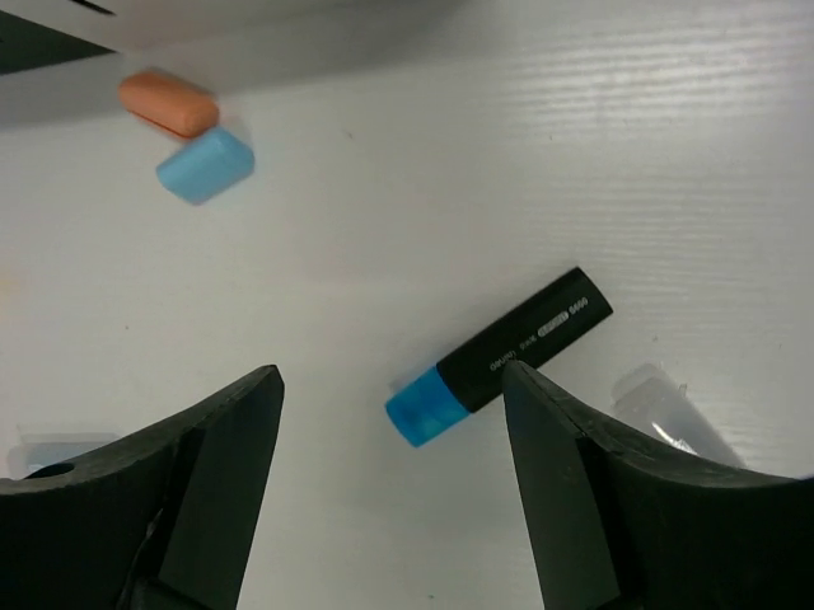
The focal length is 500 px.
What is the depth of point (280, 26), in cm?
22.2
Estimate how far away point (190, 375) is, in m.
0.269
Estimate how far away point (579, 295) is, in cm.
19.9
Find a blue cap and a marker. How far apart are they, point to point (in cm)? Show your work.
Blue cap: at (425, 407), depth ≈ 21.9 cm
Marker: at (543, 324), depth ≈ 20.3 cm
Offset in the image plane ≈ 6.0 cm
Depth offset = 21.9 − 20.3 = 1.6 cm
Total distance = √(offset in the image plane² + depth offset²) = √(6.0² + 1.6²) = 6.2 cm
